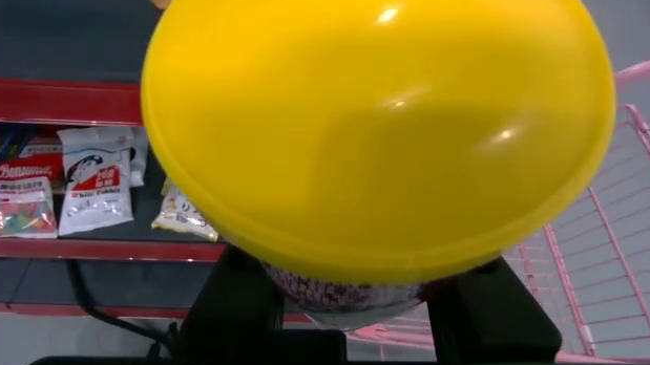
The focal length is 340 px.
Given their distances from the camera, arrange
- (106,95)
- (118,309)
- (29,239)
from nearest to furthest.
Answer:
(106,95), (29,239), (118,309)

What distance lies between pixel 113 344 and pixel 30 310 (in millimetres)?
258

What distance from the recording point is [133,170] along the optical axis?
694 mm

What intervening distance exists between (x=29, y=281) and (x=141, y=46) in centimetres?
104.0

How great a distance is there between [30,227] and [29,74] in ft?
1.630

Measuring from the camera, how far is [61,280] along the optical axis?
0.992 meters

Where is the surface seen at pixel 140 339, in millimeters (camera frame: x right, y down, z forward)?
(-548, 467, 1011)

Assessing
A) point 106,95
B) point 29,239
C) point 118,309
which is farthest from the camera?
point 118,309

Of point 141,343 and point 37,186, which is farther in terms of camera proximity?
point 141,343

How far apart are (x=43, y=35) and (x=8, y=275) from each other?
1.009 m

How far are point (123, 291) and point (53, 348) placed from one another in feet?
0.864

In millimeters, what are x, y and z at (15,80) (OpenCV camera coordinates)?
(-270, -90, 296)

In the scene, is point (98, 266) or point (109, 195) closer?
point (109, 195)

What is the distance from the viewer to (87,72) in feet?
0.986

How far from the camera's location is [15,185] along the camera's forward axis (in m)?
0.657

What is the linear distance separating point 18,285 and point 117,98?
1.040 meters

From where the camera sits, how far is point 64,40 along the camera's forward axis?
324 millimetres

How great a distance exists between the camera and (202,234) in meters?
0.658

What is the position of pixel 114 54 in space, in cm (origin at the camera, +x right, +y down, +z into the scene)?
(-19.5, -12.0, 31.6)

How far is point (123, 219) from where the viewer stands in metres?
0.663

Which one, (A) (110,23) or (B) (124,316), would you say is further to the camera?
(B) (124,316)

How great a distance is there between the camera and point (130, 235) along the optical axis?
2.170 ft

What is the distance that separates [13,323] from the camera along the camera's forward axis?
100.8 cm
